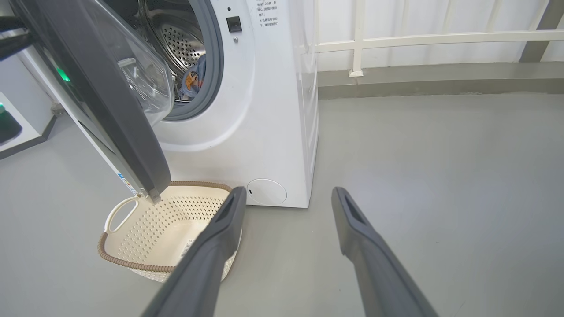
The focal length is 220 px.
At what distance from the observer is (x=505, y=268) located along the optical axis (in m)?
0.394

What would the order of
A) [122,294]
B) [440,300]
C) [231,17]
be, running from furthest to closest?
[122,294]
[440,300]
[231,17]

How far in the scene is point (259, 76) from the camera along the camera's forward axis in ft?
1.190

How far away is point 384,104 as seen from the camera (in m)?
1.013

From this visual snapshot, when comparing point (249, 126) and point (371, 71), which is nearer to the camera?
point (249, 126)

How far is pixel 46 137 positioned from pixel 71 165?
1.912 feet

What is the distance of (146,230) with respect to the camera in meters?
0.544

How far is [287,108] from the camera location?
1.280 feet

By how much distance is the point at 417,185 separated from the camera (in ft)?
1.961

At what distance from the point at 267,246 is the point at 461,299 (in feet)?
1.274

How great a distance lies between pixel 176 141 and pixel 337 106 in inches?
31.22

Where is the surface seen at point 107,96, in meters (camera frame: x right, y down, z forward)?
(-0.136, -0.049, 0.163)

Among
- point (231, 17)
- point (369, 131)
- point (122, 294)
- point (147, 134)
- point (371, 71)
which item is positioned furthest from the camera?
point (371, 71)

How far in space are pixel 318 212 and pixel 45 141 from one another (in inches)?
67.05

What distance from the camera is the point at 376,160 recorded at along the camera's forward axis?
707 mm

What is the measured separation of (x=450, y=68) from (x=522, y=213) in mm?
879

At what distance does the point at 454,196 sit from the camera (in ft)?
1.804

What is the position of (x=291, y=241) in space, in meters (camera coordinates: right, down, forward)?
(0.022, 0.199, 0.517)

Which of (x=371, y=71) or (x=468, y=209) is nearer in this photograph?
(x=468, y=209)

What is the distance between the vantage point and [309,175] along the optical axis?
560 mm

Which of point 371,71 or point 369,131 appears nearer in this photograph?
point 369,131

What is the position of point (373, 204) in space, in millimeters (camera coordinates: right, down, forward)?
(242, 123, 568)

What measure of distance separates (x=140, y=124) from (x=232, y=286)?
40.0cm
